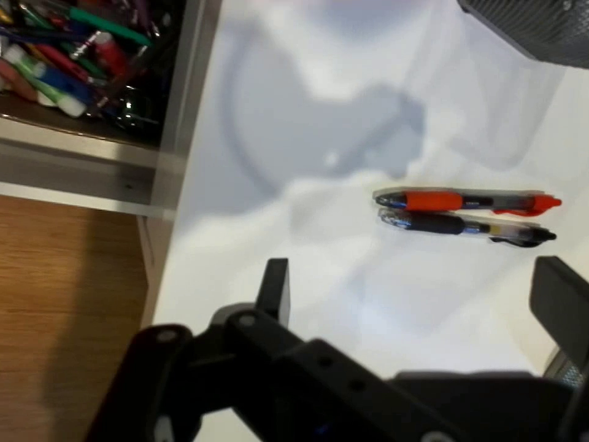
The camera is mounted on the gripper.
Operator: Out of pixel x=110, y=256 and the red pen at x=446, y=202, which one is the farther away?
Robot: Pixel x=110, y=256 is further.
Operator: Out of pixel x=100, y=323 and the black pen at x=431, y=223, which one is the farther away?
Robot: Pixel x=100, y=323 is further.
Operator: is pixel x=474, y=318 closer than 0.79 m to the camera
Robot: yes
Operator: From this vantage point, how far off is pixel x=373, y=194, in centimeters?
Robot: 25.3 cm, roughly.
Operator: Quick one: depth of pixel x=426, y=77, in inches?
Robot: The camera is 9.4 in from pixel x=426, y=77.
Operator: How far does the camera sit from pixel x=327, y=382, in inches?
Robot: Depth: 3.3 in.
